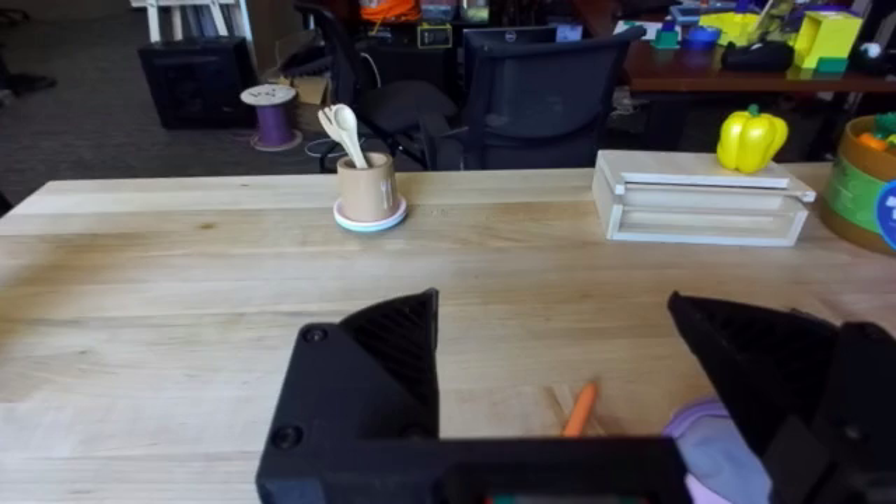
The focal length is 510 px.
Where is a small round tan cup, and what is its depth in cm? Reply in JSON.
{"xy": [368, 188], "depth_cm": 49.1}
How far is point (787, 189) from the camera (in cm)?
49.6
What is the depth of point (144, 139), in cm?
262.4
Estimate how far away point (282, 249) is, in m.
0.476
